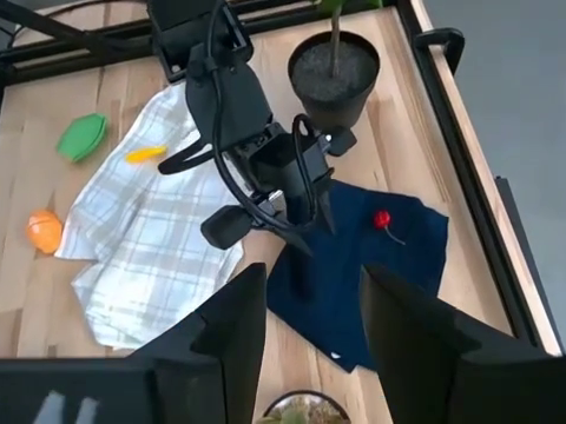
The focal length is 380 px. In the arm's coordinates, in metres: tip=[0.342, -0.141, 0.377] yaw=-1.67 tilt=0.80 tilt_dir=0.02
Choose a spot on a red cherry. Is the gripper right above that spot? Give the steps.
Red cherry: at (383, 216)
Where the gripper would land: (331, 362)
Error right in the picture ≈ 0.077 m
Error up in the picture ≈ 0.176 m
Picture right, in the arm's axes = (cos(yaw), sin(yaw)) = (cos(-1.67), sin(-1.67)) = (-0.099, -0.995)
Picture up, in the arm's axes = (-sin(yaw), cos(yaw)) = (0.995, -0.099)
Move = error right × picture right + error up × picture up = 0.077 × (-0.099, -0.995) + 0.176 × (0.995, -0.099) = (0.167, -0.094) m
Goal = tip + move = (0.342, -0.141) + (0.167, -0.094) = (0.509, -0.235) m
Distance to move = √(0.167² + (-0.094)²) = 0.192 m
Lined up (within 0.02 m)? 0.192 ≥ 0.02, so no
